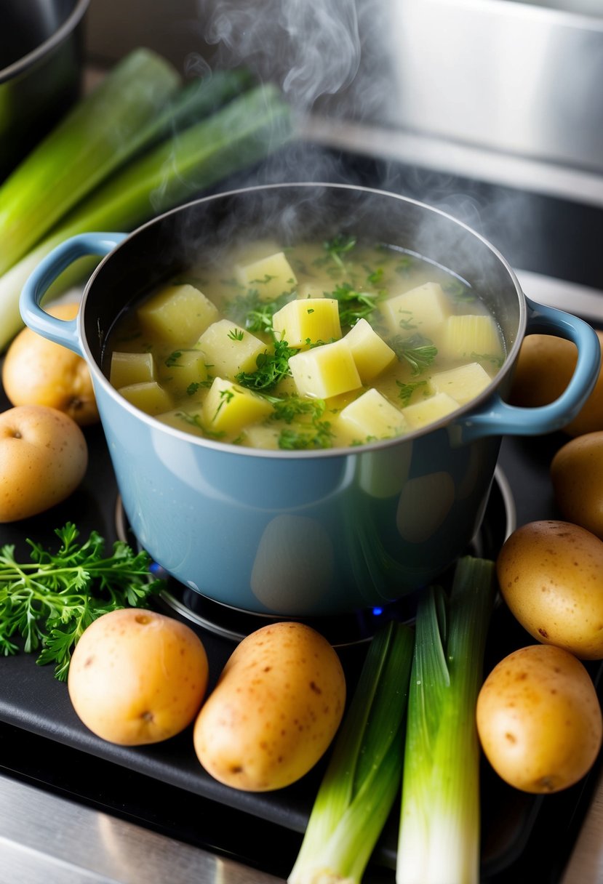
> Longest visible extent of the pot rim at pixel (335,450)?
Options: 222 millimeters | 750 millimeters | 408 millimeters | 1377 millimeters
222 millimeters
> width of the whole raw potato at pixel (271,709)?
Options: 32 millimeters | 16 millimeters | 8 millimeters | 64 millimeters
64 millimeters
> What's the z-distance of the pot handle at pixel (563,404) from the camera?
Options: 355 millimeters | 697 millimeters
697 millimeters
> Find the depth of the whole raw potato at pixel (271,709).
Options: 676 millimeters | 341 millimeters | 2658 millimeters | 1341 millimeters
676 millimeters
